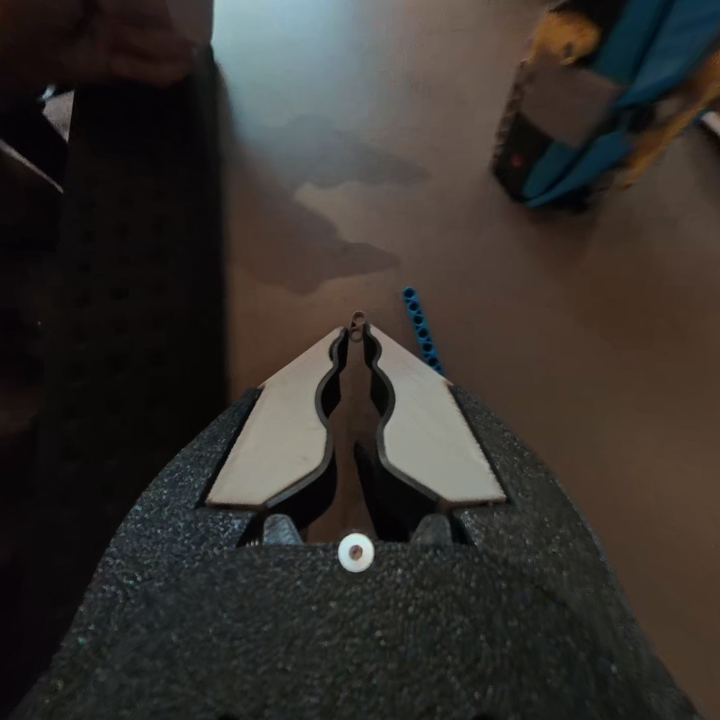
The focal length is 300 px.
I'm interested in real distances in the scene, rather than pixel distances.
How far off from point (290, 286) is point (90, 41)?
0.591ft

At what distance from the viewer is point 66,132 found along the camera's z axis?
1.038ft

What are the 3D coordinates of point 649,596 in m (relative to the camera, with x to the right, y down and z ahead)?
(0.125, 0.103, 0.131)

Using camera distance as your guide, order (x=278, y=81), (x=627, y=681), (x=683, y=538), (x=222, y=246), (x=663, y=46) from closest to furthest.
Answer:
(x=627, y=681)
(x=663, y=46)
(x=683, y=538)
(x=222, y=246)
(x=278, y=81)

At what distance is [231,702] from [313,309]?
0.16m

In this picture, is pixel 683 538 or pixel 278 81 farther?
pixel 278 81

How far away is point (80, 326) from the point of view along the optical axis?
170mm

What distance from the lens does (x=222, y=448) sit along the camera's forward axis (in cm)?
7.5

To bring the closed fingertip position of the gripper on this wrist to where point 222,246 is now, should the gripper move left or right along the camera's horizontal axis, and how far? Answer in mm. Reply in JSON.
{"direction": "left", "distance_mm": 89}

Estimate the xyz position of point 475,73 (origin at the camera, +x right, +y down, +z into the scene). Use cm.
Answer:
(7.8, -19.4, 20.4)

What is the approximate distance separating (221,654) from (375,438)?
122 mm

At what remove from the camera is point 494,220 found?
17.9 centimetres

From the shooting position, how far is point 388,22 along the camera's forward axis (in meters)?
0.22

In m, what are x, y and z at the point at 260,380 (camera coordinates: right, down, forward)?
(-0.057, 0.012, 0.174)

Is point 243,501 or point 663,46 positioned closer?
point 243,501

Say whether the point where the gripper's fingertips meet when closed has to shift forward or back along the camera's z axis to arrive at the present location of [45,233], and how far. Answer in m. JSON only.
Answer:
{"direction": "forward", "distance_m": 0.120}

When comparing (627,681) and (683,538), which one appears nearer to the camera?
(627,681)

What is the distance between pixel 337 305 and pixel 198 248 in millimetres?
89

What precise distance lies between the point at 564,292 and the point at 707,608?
0.15 metres

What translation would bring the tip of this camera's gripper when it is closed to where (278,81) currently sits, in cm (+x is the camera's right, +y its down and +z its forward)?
(-5.9, -19.0, 7.0)

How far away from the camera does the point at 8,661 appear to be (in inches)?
5.75

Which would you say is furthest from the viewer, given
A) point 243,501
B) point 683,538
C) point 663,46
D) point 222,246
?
point 222,246

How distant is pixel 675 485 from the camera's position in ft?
0.46

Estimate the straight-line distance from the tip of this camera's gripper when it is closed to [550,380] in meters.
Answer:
0.10

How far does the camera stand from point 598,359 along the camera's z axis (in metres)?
0.15

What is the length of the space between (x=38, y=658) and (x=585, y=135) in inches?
12.72

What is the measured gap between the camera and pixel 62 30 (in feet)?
0.56
